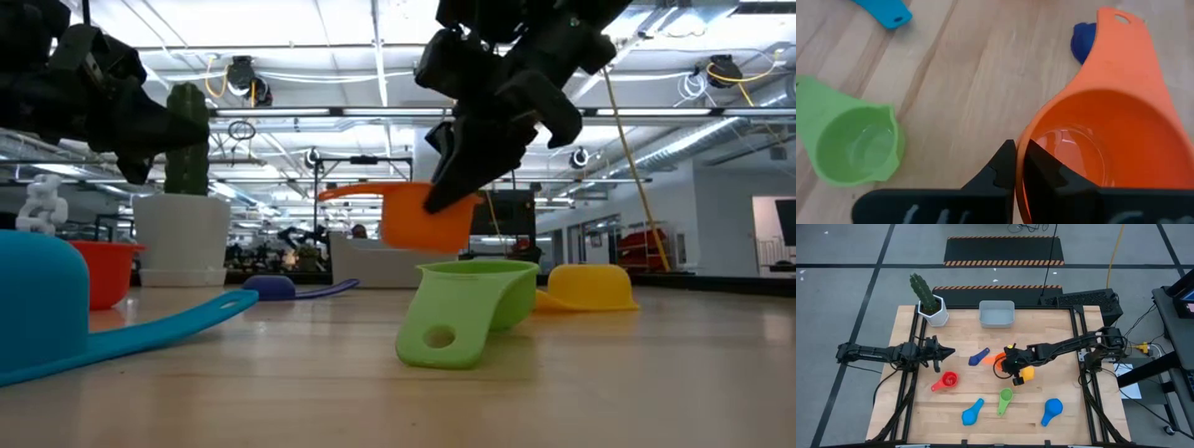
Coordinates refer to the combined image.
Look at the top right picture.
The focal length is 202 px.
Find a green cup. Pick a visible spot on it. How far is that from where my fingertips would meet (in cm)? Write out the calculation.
Where the fingertips would meet: at (1015, 147), depth ~ 10.9 cm
Green cup: at (854, 146), depth ~ 16.2 cm
Forward = object depth - fingertip depth = 16.2 - 10.9 = 5.3 cm
Right of the fingertips ~ -12.5 cm
Down from the fingertips ~ 0.9 cm
Total distance = sqrt(forward**2 + right**2 + down**2) = sqrt(5.3**2 + (-12.5)**2 + 0.9**2) = 13.6 cm
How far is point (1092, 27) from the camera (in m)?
0.213
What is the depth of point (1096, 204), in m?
0.036
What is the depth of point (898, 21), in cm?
19.9
